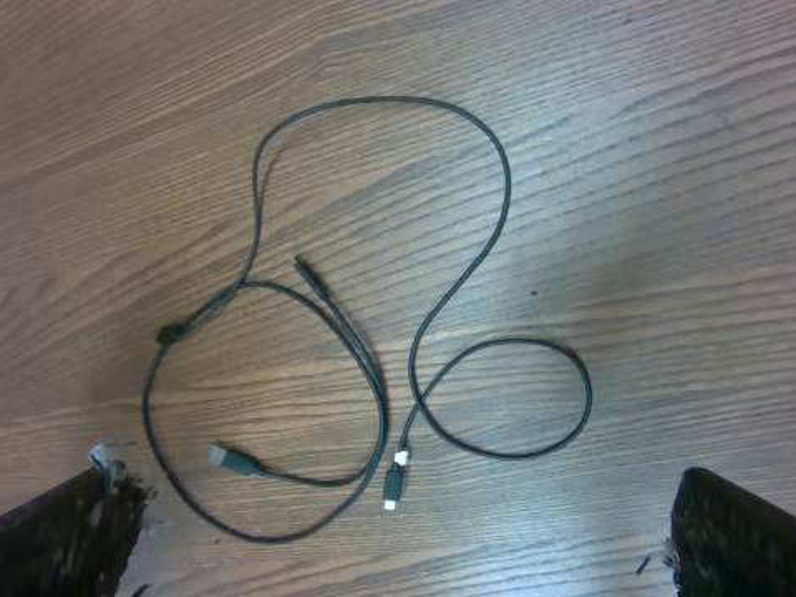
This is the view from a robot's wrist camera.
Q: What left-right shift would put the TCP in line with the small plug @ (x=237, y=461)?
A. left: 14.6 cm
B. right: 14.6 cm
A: A
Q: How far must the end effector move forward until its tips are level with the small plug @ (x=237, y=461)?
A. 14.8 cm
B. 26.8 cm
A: B
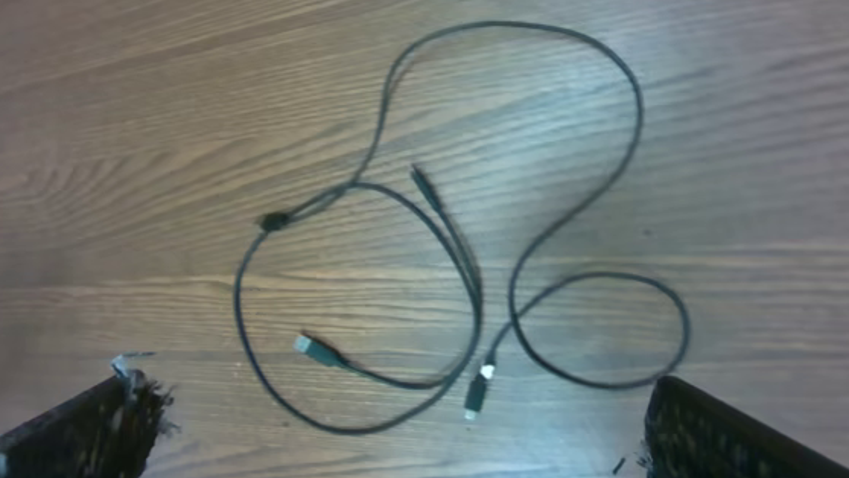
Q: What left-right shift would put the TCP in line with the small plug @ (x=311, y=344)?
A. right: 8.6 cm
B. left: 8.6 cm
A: B
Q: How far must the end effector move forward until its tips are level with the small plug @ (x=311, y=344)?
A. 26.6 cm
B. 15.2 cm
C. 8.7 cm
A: A
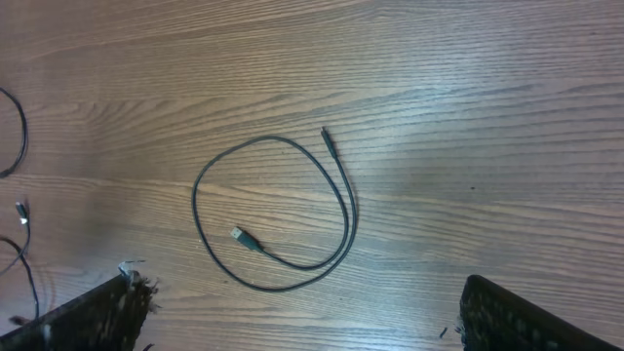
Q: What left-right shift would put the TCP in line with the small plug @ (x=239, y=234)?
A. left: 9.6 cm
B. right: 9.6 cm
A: A
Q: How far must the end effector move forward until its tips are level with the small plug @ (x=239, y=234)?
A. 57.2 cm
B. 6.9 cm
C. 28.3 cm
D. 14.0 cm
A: C
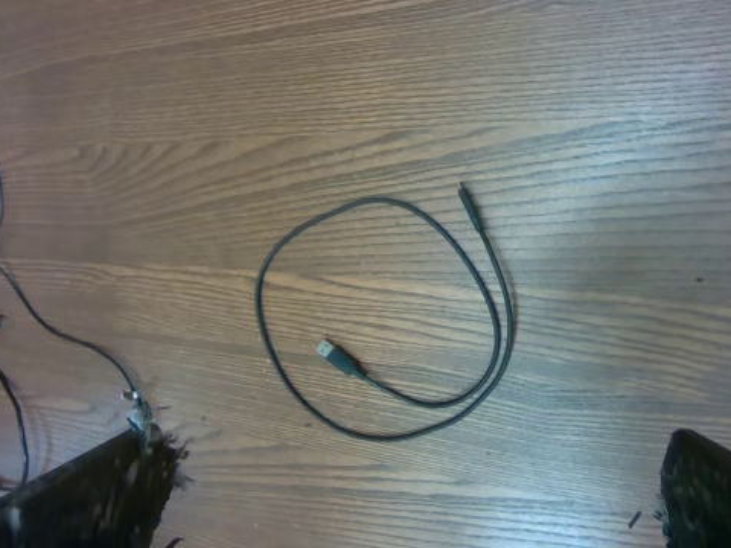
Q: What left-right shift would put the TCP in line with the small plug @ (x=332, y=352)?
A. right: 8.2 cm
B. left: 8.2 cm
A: B
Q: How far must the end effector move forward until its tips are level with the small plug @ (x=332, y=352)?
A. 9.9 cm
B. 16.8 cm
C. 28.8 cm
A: C
